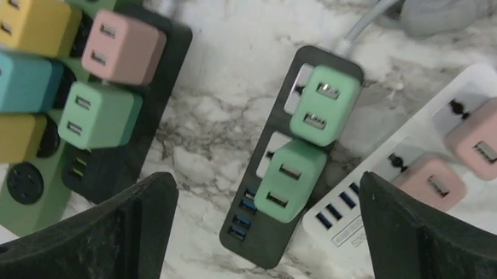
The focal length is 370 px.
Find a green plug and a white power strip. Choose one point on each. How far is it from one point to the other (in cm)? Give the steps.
Green plug: at (298, 163), depth ≈ 20.6 cm
White power strip: at (333, 218), depth ≈ 25.1 cm
Gap across the image ≈ 4.9 cm
Depth gap = 25.1 - 20.6 = 4.5 cm
Distance = √(gap across the image² + depth gap²) = √(4.9² + 4.5²) = 6.7 cm
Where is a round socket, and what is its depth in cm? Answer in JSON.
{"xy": [24, 177], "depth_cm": 30.9}
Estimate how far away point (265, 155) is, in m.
0.26
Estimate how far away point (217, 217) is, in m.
0.30
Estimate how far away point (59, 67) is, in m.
0.28
